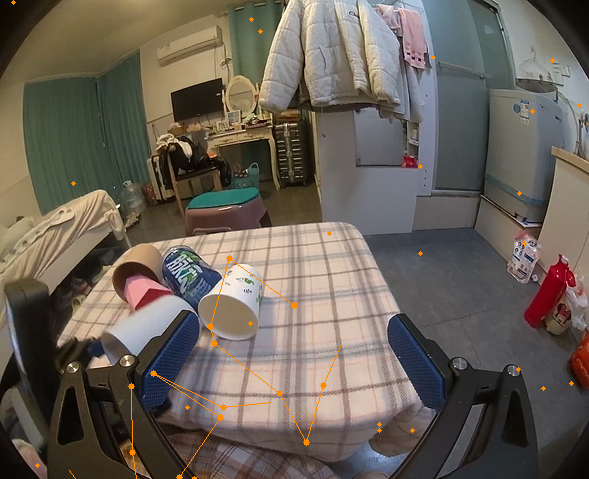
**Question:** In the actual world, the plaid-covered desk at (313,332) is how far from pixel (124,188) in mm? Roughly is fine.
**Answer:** 3111 millimetres

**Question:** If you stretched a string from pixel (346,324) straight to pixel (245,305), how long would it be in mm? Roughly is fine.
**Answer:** 123 millimetres

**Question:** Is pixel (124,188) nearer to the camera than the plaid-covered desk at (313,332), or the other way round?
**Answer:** the plaid-covered desk at (313,332)

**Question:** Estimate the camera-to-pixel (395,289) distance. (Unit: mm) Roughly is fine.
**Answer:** 1000 millimetres

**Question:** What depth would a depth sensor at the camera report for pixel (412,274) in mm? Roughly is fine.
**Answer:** 1063 millimetres

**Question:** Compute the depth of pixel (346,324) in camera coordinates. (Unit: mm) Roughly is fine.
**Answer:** 259 millimetres

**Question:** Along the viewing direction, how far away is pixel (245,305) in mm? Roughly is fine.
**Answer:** 229 millimetres

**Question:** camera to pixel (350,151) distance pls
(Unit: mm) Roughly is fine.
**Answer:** 1152 millimetres

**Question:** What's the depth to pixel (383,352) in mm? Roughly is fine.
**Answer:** 218 millimetres

